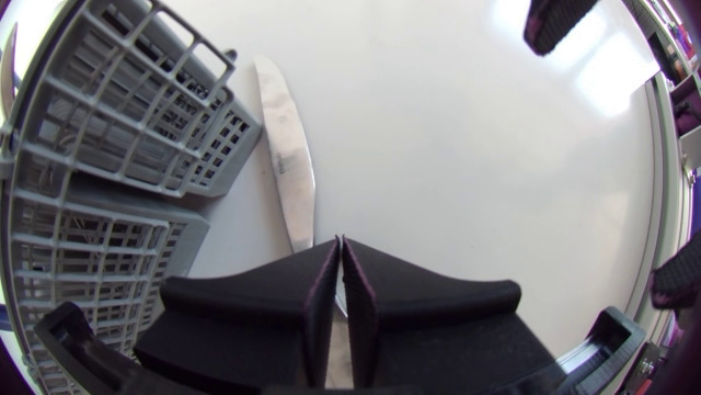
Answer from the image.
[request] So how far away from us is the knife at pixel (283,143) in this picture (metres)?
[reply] 0.130 metres
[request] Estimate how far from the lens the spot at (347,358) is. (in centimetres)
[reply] 10.2 centimetres
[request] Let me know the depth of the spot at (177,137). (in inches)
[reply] 3.2 inches
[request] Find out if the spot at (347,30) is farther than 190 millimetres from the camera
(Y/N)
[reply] N
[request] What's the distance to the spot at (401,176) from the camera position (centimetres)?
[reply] 11.7 centimetres
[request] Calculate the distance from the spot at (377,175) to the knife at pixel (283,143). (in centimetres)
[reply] 5.2 centimetres
